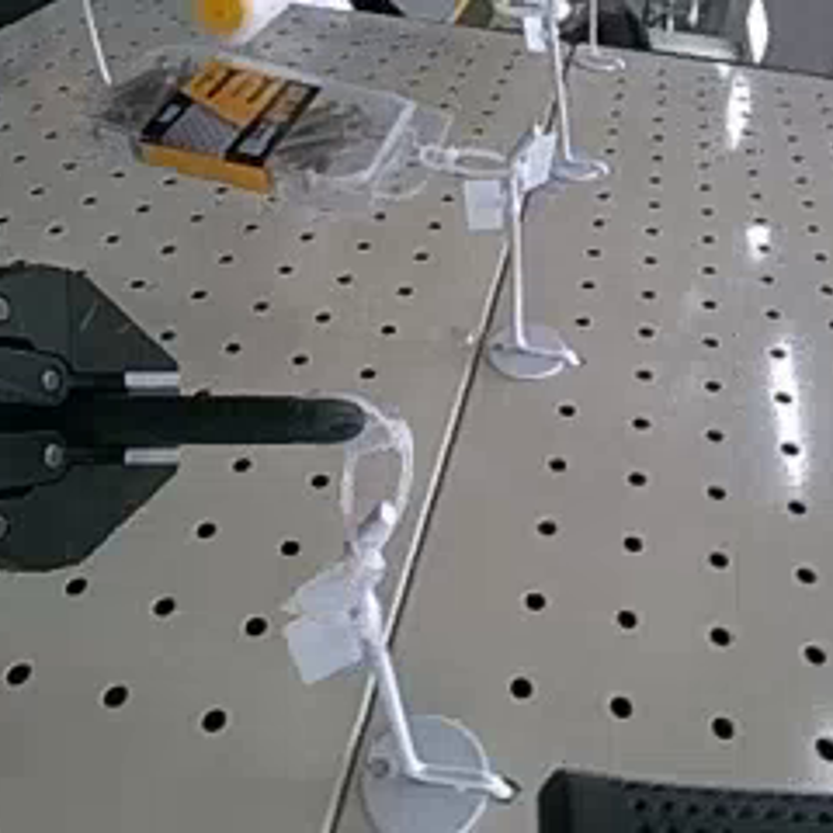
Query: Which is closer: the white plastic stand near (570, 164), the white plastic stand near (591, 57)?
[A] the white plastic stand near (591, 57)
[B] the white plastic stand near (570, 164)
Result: B
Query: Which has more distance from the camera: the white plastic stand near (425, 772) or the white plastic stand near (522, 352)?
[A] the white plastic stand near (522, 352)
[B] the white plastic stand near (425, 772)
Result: A
